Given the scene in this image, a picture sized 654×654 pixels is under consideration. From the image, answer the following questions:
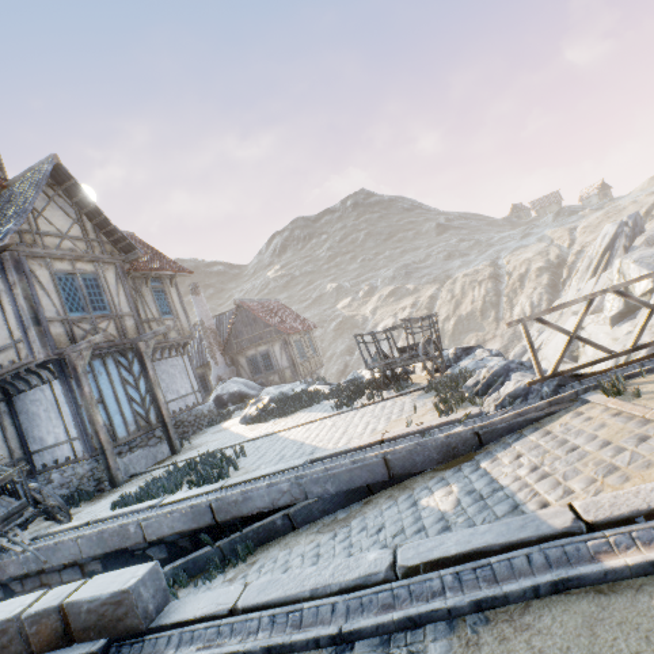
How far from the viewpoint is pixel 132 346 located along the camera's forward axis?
14.8m

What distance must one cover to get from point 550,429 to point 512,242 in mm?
81226

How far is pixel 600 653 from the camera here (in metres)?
2.23

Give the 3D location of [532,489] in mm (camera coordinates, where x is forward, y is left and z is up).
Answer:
(4597, -2204, -1748)

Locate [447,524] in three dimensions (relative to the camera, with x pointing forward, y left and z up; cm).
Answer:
(483, -135, -223)

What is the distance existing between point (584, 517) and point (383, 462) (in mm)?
3701

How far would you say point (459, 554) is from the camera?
325cm

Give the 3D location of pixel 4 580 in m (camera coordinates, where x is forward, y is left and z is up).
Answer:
(8.74, 6.54, -5.16)

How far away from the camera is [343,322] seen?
6971cm

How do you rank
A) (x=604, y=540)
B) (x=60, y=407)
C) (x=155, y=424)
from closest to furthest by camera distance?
(x=604, y=540) → (x=60, y=407) → (x=155, y=424)

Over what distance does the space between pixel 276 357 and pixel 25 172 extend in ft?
53.7

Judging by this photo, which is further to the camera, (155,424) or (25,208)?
(155,424)

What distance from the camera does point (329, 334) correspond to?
6855 cm

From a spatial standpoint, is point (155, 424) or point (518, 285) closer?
point (155, 424)

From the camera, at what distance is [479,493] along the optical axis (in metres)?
5.10

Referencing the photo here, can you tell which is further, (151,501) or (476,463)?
(151,501)

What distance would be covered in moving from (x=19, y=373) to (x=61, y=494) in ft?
12.1

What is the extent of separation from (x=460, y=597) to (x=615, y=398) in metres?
3.88

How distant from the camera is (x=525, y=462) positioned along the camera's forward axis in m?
5.23

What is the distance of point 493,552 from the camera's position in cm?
320

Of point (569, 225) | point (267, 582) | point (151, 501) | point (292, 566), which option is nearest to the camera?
point (267, 582)

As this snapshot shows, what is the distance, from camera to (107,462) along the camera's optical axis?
1194cm

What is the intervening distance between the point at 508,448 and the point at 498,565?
299 centimetres
